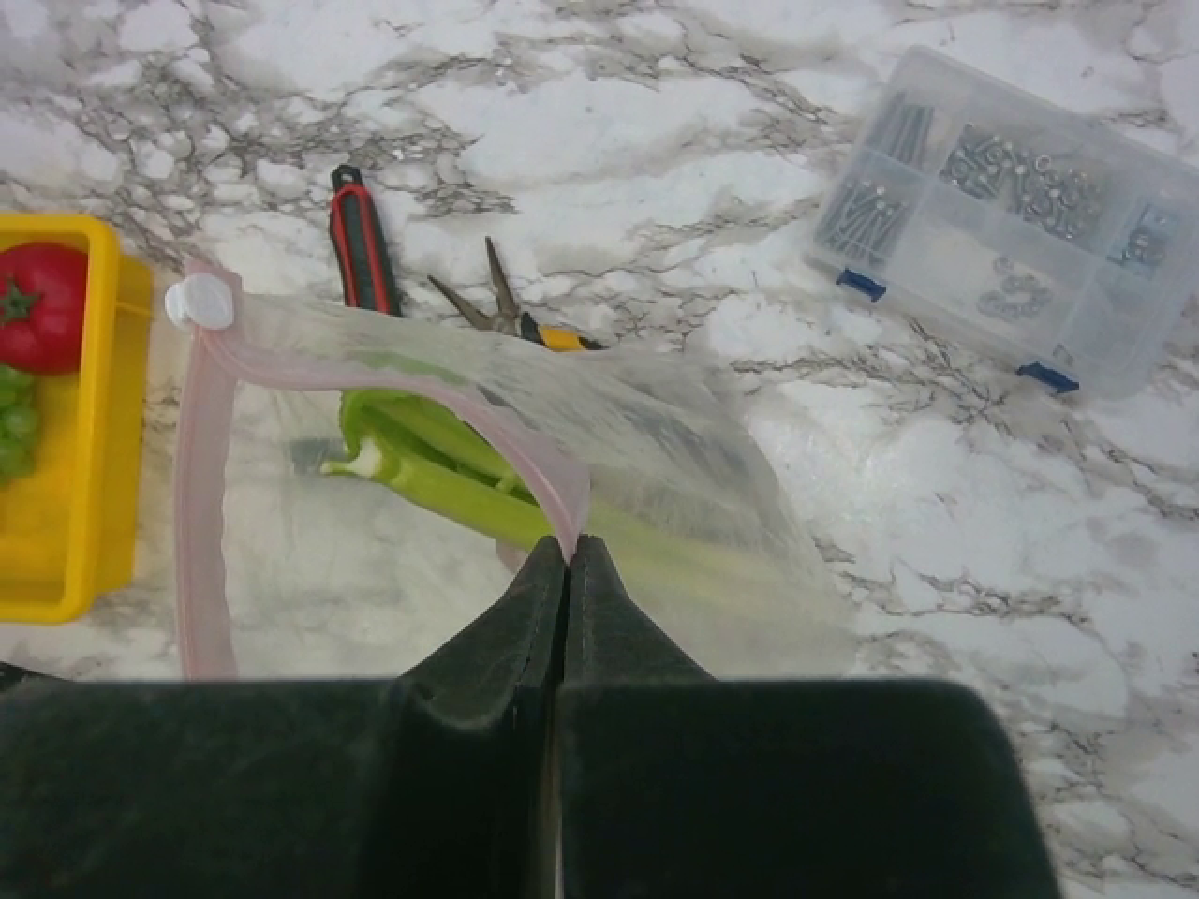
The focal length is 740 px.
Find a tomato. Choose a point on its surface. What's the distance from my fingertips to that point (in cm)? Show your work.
Where the fingertips would meet: pixel (574, 551), depth ≈ 14.9 cm
Tomato: pixel (44, 276), depth ≈ 43.8 cm
Forward = object depth - fingertip depth = 43.8 - 14.9 = 28.9 cm
Right of the fingertips ≈ -33.2 cm
Down from the fingertips ≈ -12.6 cm
Total distance = sqrt(forward^2 + right^2 + down^2) = sqrt(28.9^2 + (-33.2)^2 + (-12.6)^2) = 45.8 cm
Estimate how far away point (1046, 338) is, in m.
0.412
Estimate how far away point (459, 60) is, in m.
0.488
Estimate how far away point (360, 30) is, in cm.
49.5
